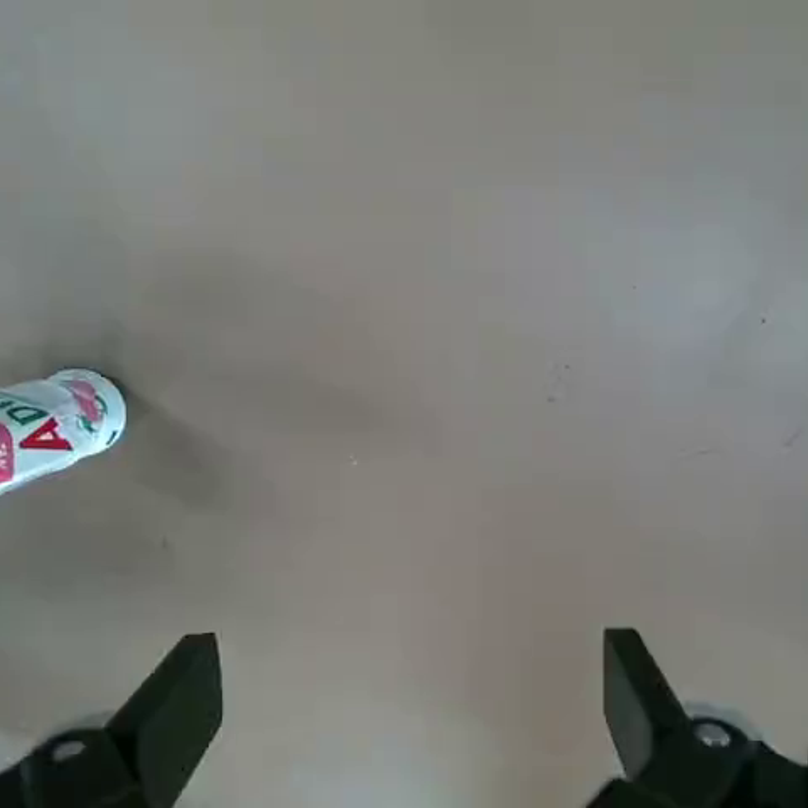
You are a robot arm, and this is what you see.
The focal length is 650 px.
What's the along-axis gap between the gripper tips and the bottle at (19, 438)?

9.1 inches

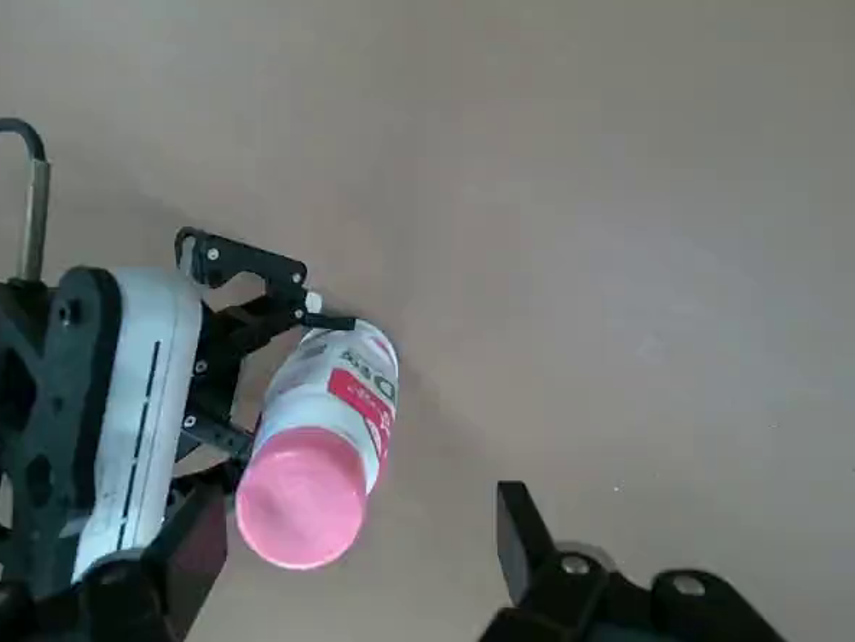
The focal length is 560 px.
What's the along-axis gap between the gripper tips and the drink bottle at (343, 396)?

2.0 inches

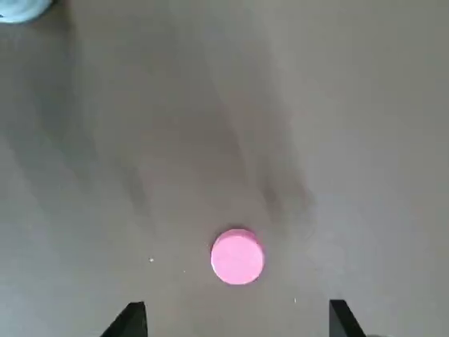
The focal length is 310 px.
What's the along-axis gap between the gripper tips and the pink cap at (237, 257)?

2.7 inches

